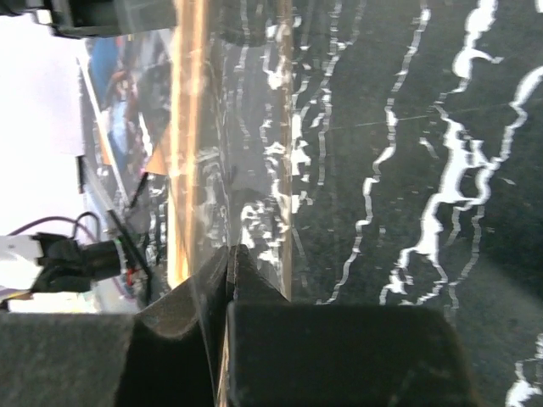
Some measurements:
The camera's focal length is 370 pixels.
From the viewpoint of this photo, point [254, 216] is 28.8 cm away.
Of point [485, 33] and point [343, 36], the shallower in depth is point [485, 33].
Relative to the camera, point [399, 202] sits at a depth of 18.6 cm.
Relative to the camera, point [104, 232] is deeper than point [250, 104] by 44.5 cm.
